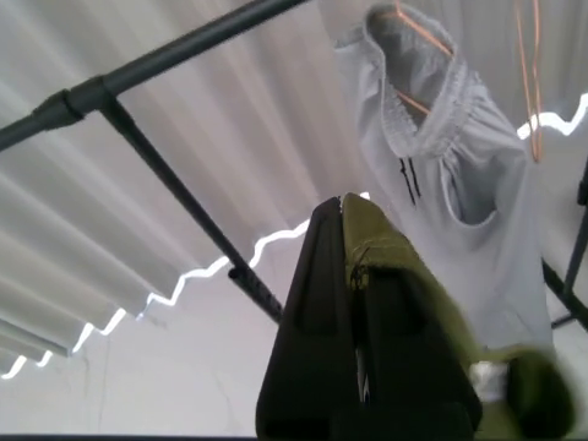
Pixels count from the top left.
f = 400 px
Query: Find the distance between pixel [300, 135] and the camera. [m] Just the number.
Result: 1.353
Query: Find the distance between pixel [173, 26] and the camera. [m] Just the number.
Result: 1.022
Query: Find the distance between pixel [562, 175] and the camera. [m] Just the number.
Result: 1.395
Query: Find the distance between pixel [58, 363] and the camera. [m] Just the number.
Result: 1.747
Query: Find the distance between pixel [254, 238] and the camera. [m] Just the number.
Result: 1.667
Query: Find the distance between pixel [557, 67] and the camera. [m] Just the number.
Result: 1.369
